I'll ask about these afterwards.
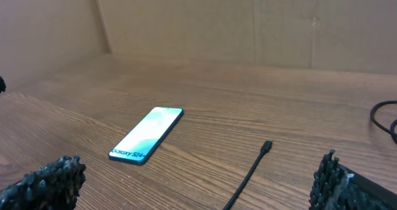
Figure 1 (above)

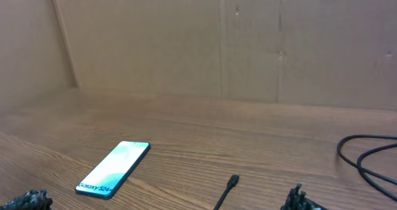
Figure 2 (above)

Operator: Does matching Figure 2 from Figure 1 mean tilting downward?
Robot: No
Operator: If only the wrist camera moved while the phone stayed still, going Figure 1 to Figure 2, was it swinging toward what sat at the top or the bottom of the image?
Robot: The top
